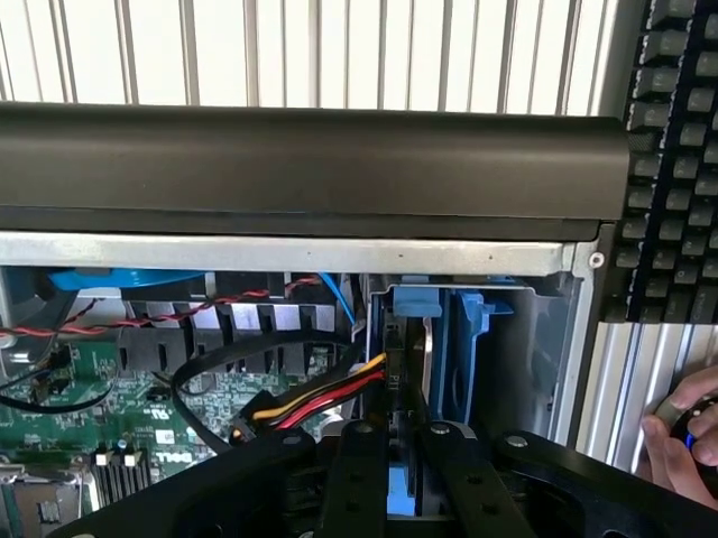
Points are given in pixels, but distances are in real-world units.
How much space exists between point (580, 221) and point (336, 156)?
77 mm

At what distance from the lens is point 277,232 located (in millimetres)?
135

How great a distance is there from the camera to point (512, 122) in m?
0.133

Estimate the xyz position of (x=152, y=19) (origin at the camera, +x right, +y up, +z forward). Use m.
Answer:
(-0.130, 0.161, 0.275)

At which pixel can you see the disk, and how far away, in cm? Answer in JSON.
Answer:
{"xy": [416, 356], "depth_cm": 16.8}

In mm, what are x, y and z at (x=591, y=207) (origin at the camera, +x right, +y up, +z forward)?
(71, 20, 133)

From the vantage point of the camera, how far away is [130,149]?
0.421ft

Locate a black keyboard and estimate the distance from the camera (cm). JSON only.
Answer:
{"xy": [673, 156], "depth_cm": 26.8}

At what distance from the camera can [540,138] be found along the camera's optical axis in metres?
0.131

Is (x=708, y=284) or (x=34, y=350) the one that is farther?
(x=708, y=284)

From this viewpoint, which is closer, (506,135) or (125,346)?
(506,135)

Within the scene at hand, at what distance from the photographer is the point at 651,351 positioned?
1.115 ft

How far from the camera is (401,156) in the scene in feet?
0.426

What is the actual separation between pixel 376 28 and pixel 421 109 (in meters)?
0.057

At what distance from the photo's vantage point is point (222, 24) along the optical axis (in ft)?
0.909

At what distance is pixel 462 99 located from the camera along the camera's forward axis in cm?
28.9

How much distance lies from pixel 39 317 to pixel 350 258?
4.82 inches

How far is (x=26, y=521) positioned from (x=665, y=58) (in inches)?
21.79

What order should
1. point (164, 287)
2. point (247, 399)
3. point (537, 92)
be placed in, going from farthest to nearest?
point (247, 399) → point (537, 92) → point (164, 287)
